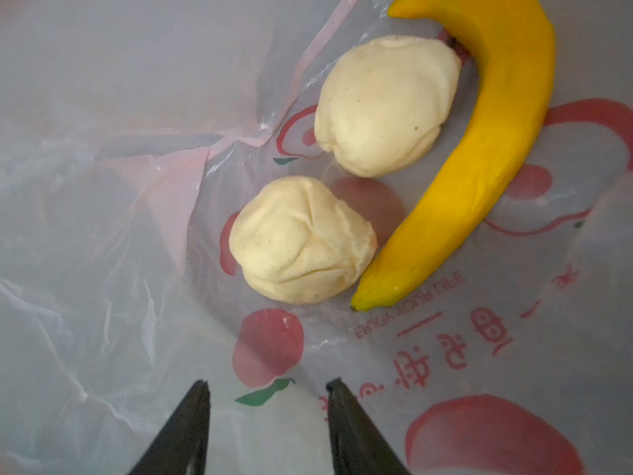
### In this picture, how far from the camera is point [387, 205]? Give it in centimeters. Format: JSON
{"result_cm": 18.0}

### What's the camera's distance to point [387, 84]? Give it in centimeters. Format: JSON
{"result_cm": 15.4}

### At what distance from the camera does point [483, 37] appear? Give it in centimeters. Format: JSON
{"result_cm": 16.6}

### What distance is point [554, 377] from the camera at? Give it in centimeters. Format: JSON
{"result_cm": 14.5}

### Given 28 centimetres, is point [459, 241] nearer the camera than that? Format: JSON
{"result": true}

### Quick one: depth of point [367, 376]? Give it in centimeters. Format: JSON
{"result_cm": 17.0}

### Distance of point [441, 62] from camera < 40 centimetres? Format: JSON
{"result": true}

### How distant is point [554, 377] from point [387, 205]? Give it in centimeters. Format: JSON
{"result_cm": 10.5}

